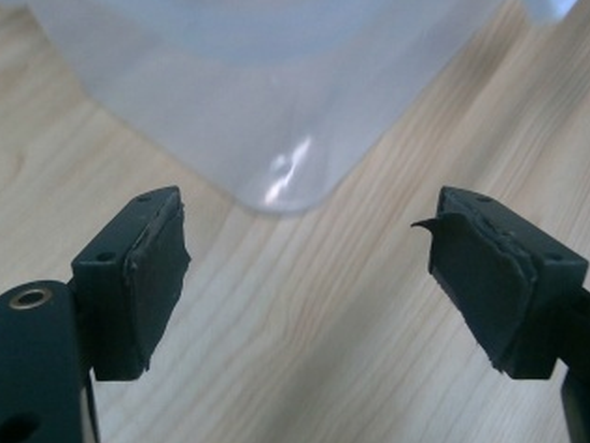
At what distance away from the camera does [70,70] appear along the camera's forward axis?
9.54 inches

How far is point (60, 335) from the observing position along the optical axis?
0.200 ft

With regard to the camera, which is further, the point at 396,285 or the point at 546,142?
the point at 546,142

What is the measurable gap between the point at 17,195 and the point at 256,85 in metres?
0.138

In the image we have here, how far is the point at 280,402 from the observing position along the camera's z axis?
0.148m

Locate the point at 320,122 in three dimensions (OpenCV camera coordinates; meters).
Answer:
(0.013, -0.052, 0.215)

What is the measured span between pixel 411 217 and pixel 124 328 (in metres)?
0.141

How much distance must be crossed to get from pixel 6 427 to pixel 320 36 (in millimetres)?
251

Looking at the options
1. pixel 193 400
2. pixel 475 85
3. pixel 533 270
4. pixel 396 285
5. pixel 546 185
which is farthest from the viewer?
pixel 475 85

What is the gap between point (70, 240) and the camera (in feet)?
0.600

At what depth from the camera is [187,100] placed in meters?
0.226

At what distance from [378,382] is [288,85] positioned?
0.161 metres

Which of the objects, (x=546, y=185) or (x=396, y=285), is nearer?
(x=396, y=285)

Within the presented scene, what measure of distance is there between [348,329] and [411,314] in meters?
0.026

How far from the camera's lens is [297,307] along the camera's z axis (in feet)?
0.542

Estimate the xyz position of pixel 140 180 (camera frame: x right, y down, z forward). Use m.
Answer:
(-0.077, -0.020, 0.199)

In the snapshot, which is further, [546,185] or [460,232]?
[546,185]

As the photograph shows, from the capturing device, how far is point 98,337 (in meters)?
0.073

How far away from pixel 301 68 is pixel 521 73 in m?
0.123

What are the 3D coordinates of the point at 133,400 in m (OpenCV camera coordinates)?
(-0.060, 0.067, 0.149)

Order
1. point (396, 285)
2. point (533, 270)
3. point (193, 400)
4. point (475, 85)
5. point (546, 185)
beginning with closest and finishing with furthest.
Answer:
point (533, 270) < point (193, 400) < point (396, 285) < point (546, 185) < point (475, 85)

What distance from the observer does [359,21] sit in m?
0.256

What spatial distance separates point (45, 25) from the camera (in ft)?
0.874
